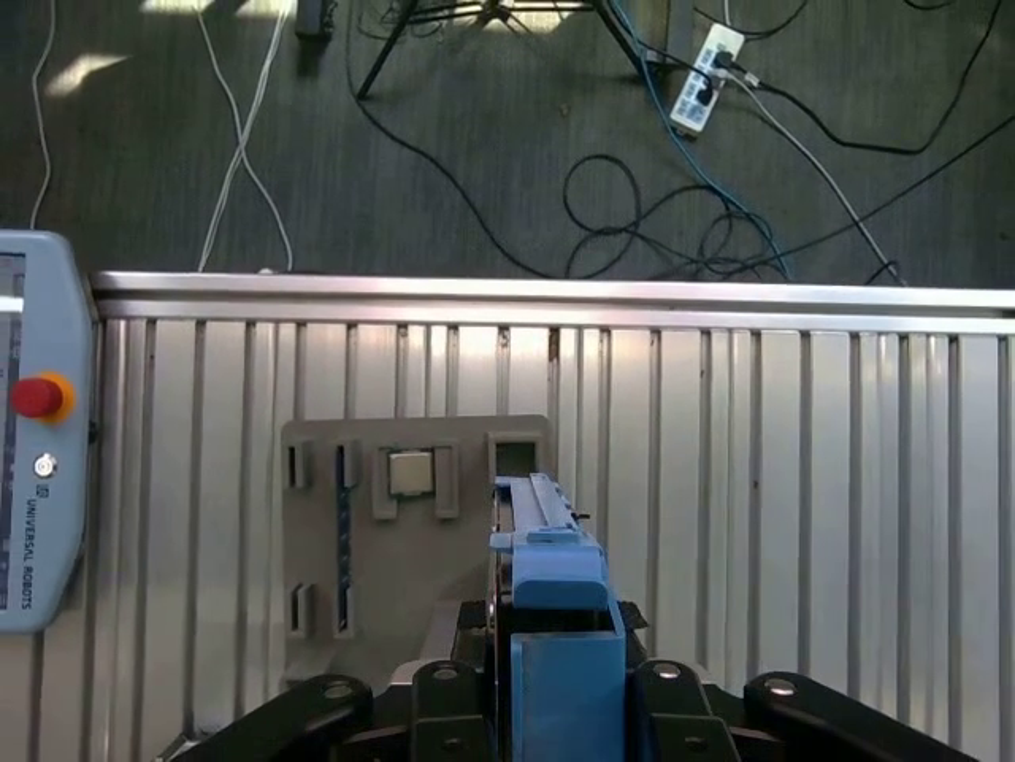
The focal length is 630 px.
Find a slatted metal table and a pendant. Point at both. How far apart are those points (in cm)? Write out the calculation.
Slatted metal table: pixel (792, 523), depth ≈ 49.3 cm
Pendant: pixel (40, 429), depth ≈ 45.6 cm
Offset in the image plane ≈ 57.2 cm
Depth offset = 49.3 − 45.6 = 3.7 cm
Straight-line distance = √(offset in the image plane² + depth offset²) = √(57.2² + 3.7²) = 57.3 cm
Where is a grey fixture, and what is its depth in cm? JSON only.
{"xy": [397, 540], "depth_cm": 48.0}
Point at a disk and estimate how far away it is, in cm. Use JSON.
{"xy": [559, 578], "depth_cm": 12.4}
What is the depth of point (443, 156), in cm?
135.2
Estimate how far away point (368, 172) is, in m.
1.35
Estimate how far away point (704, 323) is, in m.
0.50
